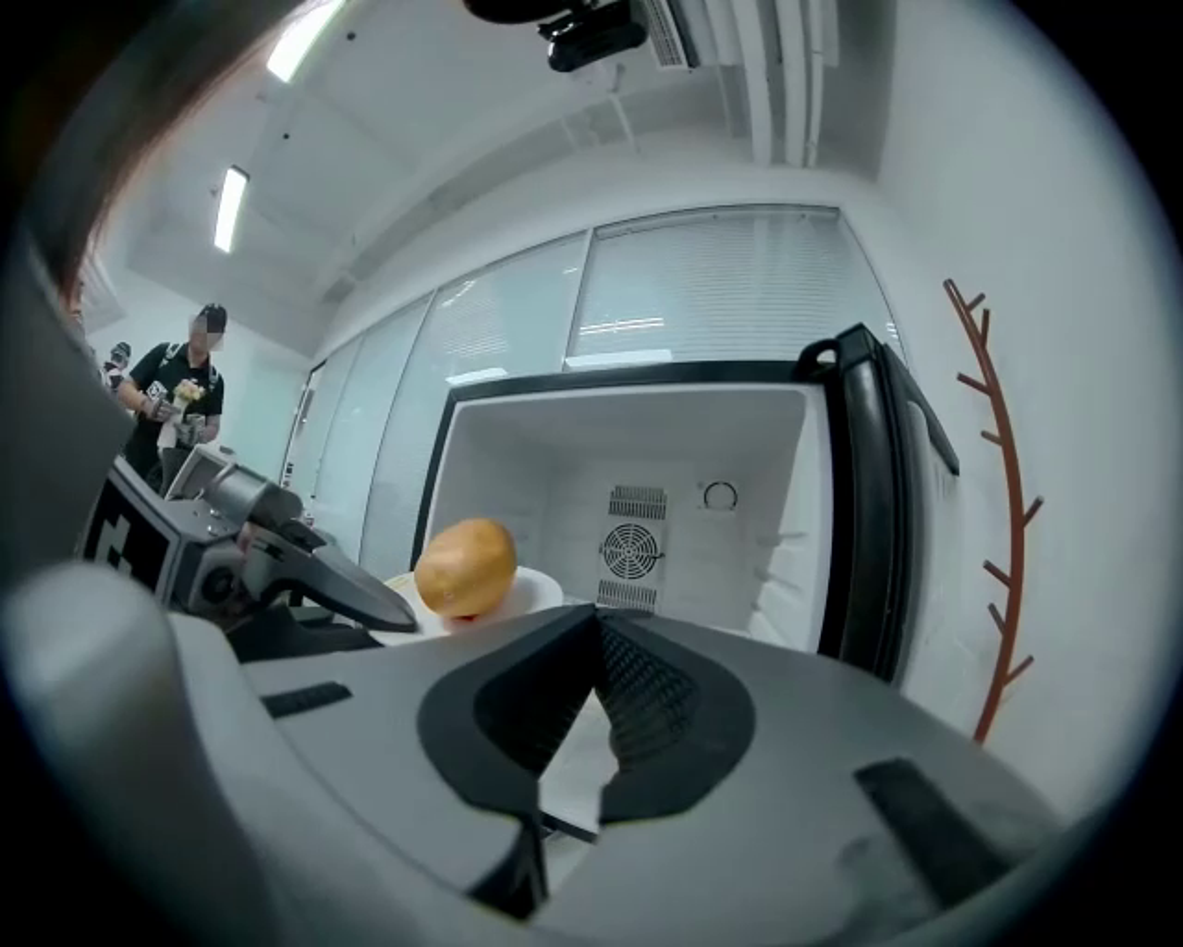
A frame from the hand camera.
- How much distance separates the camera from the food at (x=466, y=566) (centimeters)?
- ~15.8 cm
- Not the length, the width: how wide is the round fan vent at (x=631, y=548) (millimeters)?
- ~78 mm
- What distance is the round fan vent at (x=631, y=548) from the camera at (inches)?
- ~15.7 in
